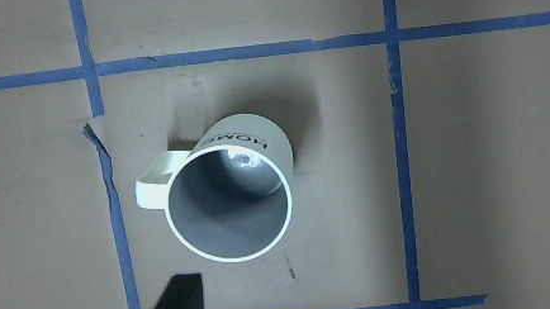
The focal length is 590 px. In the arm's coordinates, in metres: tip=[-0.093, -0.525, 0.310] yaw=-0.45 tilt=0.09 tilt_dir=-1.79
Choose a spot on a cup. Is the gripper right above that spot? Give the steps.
Cup: pixel (223, 196)
Going straight down, the gripper lands at: (340, 75)
Error right in the image ≈ -0.096 m
Error up in the image ≈ -0.096 m
Image right, in the arm's axes = (cos(yaw), sin(yaw)) = (cos(-0.45), sin(-0.45)) = (0.900, -0.435)
Image up, in the arm's axes = (-sin(yaw), cos(yaw)) = (0.435, 0.900)
Move = error right × image right + error up × image up = -0.096 × (0.900, -0.435) + (-0.096) × (0.435, 0.900) = (-0.128, -0.045) m
New position = tip + move = (-0.093, -0.525) + (-0.128, -0.045) = (-0.221, -0.570) m
Length of the move = √((-0.128)² + (-0.045)²) = 0.136 m
Lined up (within 0.02 m)? 0.136 ≥ 0.02, so no
